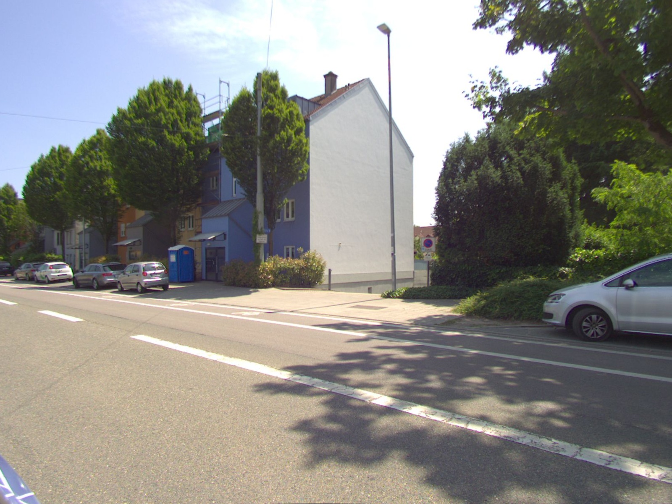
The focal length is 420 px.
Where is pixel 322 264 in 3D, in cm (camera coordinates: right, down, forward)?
(-78, 69, 2384)

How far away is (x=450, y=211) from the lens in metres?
15.9

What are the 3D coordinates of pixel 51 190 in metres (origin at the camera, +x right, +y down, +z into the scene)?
(-27.93, -5.82, 40.36)

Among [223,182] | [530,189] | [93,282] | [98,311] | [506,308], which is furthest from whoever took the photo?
[223,182]

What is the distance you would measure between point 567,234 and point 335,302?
8.39m

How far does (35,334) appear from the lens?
8019 millimetres

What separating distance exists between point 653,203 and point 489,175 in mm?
4747

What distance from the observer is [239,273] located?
21334 mm

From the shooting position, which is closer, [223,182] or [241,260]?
[241,260]

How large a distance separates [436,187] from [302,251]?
960 cm

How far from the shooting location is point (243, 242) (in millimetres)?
25496

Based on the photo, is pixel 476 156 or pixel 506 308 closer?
pixel 506 308

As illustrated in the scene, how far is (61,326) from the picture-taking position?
8924 mm

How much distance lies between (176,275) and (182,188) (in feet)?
18.5

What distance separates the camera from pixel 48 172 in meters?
40.4

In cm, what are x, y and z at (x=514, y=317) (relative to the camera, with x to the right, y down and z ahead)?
(449, 160, 1068)

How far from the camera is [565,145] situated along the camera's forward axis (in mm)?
12414

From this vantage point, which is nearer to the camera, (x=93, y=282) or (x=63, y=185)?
(x=93, y=282)

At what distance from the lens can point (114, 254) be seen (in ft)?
134

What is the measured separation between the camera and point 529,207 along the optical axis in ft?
47.6

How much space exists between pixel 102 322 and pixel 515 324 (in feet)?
31.6

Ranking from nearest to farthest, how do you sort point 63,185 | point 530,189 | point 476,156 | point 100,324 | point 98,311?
point 100,324 < point 98,311 < point 530,189 < point 476,156 < point 63,185

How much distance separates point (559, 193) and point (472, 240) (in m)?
3.15
